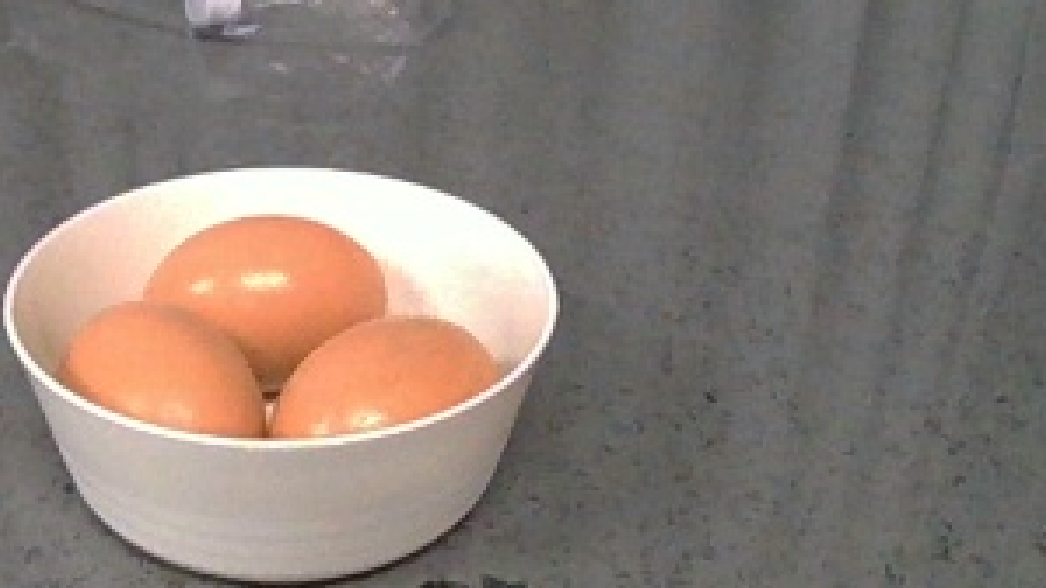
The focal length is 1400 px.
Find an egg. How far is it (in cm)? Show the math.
Pixel: (383, 372)
Endpoints: (280, 395), (485, 349)
Apparent size = √((485 - 280)² + (395 - 349)²) = 210 px
True size ≈ 4.4 cm
Depth = focal length · true size / apparent size = 1400 · 4.4 / 210 = 29.3 cm
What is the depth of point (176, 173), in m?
0.470
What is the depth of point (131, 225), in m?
0.336
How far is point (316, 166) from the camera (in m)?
0.477
